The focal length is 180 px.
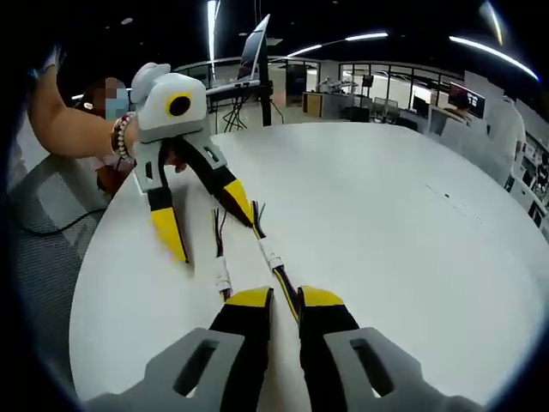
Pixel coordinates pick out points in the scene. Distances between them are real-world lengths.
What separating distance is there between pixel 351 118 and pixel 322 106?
0.80 metres

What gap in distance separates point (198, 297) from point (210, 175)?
0.12 m

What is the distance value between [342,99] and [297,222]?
513.2cm

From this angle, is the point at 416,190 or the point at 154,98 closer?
the point at 154,98

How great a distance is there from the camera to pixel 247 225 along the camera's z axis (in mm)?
184

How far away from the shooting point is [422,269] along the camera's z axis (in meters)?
0.13

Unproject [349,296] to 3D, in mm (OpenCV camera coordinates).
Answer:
(53, 68, 121)

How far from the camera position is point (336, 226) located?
0.599 ft

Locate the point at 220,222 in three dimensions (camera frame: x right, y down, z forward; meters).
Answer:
(-0.067, 0.015, 0.191)

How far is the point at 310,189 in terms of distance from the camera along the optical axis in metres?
0.24

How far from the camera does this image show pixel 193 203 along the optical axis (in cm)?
22.1

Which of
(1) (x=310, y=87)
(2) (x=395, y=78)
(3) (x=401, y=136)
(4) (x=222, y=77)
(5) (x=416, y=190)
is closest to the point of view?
(5) (x=416, y=190)

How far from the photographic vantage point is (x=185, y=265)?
145mm

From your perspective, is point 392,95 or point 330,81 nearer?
point 392,95

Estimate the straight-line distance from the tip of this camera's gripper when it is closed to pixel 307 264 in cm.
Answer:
2.4

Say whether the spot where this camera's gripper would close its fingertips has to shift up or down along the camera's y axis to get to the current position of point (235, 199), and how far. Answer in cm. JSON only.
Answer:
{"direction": "up", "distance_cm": 6.5}

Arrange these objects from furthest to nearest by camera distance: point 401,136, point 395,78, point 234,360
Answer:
1. point 395,78
2. point 401,136
3. point 234,360

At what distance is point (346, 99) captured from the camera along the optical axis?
13.305ft

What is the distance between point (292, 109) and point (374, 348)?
5.84 m

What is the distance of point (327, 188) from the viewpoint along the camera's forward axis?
9.49 inches

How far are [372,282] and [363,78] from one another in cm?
500.8

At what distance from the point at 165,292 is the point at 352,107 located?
4.90m

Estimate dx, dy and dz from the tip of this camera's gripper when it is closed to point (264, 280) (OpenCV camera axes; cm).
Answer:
(-2.4, 0.2, 0.9)

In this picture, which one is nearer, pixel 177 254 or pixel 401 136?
pixel 177 254

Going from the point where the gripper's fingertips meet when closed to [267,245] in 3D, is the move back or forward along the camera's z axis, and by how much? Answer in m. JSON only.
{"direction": "forward", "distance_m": 0.032}

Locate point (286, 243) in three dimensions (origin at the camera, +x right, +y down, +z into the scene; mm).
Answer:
(6, 32, 167)

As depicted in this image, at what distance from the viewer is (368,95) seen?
4.06m
